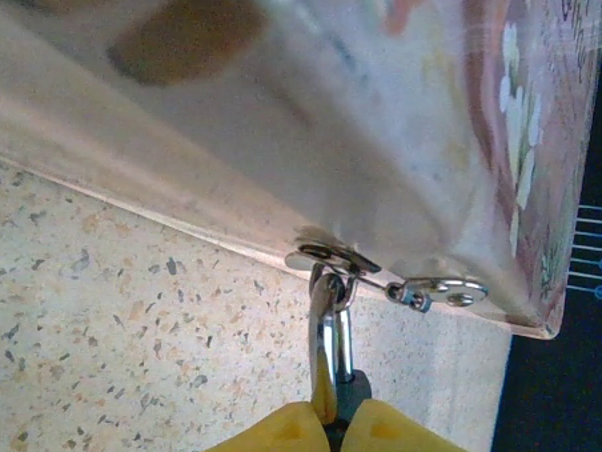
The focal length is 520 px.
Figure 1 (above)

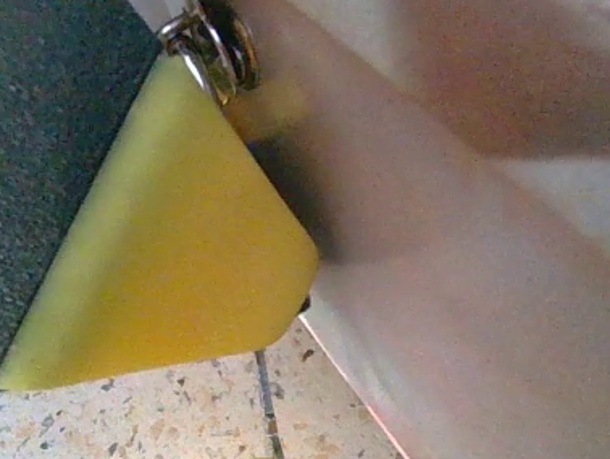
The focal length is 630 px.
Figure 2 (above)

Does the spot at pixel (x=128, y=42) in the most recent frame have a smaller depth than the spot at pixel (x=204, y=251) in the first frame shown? Yes.
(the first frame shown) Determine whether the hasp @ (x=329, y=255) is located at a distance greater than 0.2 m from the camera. No.
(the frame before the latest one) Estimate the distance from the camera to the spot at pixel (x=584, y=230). 0.674 m.
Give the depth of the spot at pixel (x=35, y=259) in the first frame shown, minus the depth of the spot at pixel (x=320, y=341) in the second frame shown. -0.042 m.
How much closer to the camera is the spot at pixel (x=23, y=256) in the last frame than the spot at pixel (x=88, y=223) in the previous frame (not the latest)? 0.064 m.
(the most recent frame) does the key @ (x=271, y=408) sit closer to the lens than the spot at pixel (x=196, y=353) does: No.
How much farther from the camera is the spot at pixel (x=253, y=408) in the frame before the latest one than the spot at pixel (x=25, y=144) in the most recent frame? 0.129 m.
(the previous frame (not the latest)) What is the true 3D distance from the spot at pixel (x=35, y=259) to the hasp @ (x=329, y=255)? 0.062 m.
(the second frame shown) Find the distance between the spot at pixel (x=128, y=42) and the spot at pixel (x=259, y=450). 0.112 m.
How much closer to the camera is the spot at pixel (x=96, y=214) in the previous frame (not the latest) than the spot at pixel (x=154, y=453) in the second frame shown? 0.028 m.
